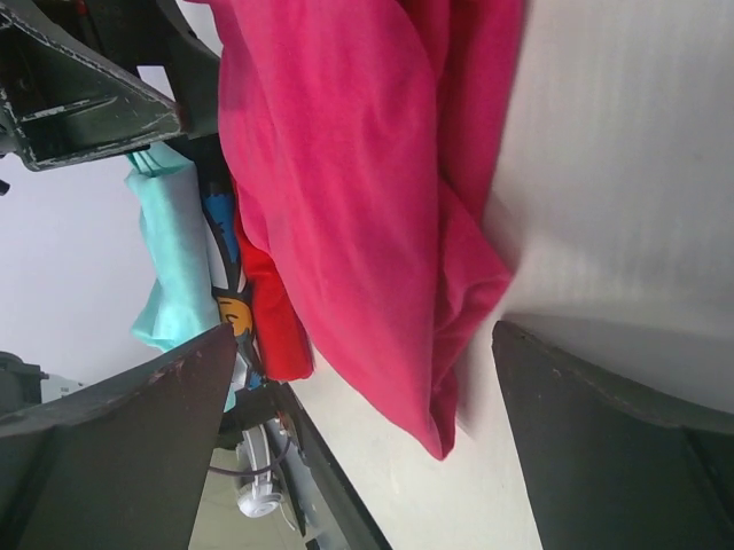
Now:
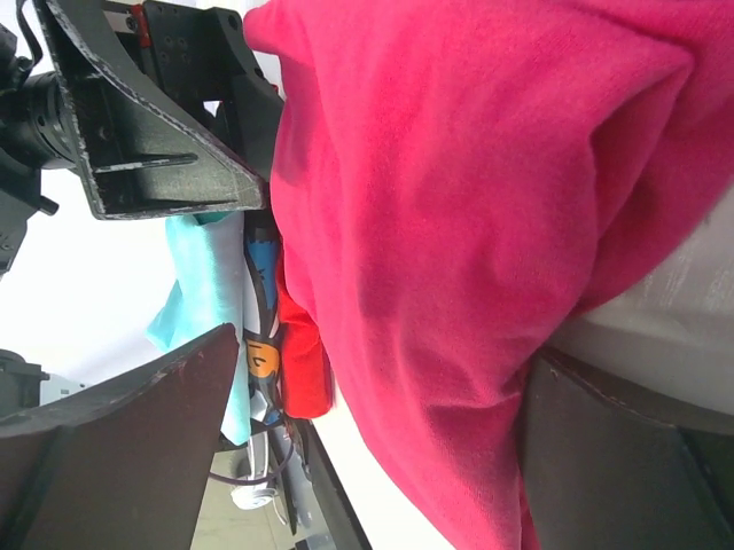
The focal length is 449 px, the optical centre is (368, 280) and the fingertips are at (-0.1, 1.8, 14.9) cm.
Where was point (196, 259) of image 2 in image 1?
[158, 215]
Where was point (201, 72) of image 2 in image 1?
[137, 36]
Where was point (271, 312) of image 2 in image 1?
[235, 265]
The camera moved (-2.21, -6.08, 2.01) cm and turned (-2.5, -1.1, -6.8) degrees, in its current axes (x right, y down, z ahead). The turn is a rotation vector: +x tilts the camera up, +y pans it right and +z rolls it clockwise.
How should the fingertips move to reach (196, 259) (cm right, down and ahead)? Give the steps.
In image 1: (158, 215)
Lens distortion: small
With the camera's turn undone = (158, 215) rotated by (2.5, 1.1, 6.8) degrees = (177, 172)
Disparity in y = 172 - 259 = -87 px
Pixels from centre = 172 - 280 = -108 px
Depth = (focal length * move down - pixels from centre * move ahead) / disparity = (449 * (-6.08) - (-108) * 2.01) / (-87) = (-2729.92 - (-217.08)) / (-87) = -2512.84 / (-87) = 28.9 cm
Right of the camera = (x - centre x) * depth / focal length = (196 - 368) * 28.9 / 449 = -11.1 cm
Down from the camera = (y - centre y) * depth / focal length = (259 - 280) * 28.9 / 449 = -1.4 cm
From the fingertips = (right, down, depth) - fingertips = (-11.1, -1.4, 28.9) - (-0.1, 1.8, 14.9) = (-11.0, -3.2, 14.0) cm
Between the fingers? no
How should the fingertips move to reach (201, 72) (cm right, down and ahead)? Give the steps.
In image 1: (137, 36)
Lens distortion: small
With the camera's turn undone = (137, 36) rotated by (2.5, 1.1, 6.8) degrees = (174, -13)
Disparity in y = -13 - 72 = -85 px
Pixels from centre = -13 - 280 = -293 px
Depth = (focal length * move down - pixels from centre * move ahead) / disparity = (449 * (-6.08) - (-293) * 2.01) / (-85) = (-2729.92 - (-588.93)) / (-85) = -2140.99 / (-85) = 25.2 cm
Right of the camera ~ -9.5 cm
Down from the camera ~ -11.8 cm
From the fingertips = (right, down, depth) - fingertips = (-9.5, -11.8, 25.2) - (-0.1, 1.8, 14.9) = (-9.4, -13.6, 10.3) cm
Between the fingers? no
